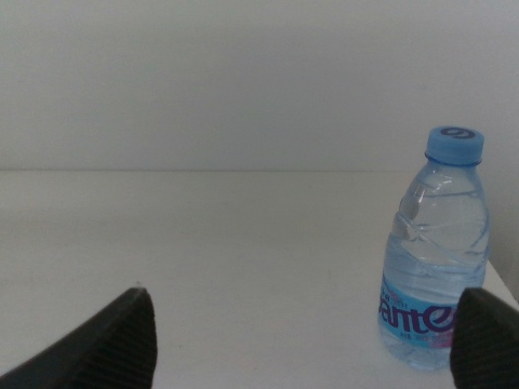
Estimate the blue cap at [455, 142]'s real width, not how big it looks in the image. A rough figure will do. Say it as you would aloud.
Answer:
One inch.
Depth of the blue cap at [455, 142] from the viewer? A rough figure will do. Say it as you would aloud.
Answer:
Eleven inches.
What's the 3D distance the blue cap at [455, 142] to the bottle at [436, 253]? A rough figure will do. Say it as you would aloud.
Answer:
Three inches.
